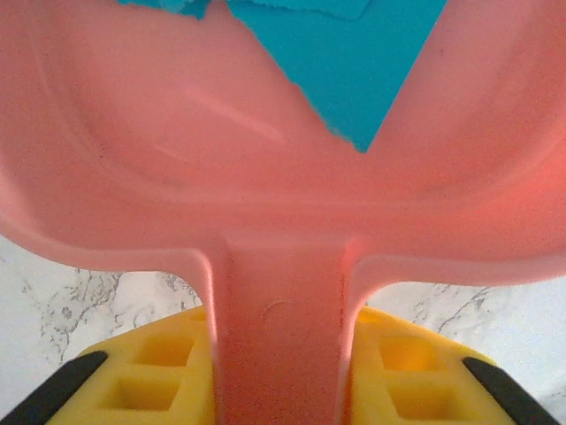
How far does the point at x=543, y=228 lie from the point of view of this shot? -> ~6.1 centimetres.
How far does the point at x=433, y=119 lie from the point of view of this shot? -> ~8.6 centimetres.
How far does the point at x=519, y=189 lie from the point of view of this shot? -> ~7.2 centimetres.
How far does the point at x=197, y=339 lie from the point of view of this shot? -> ~7.3 centimetres.
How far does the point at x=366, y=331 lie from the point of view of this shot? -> ~7.2 centimetres.
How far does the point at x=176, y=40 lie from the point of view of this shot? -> ~8.5 centimetres.
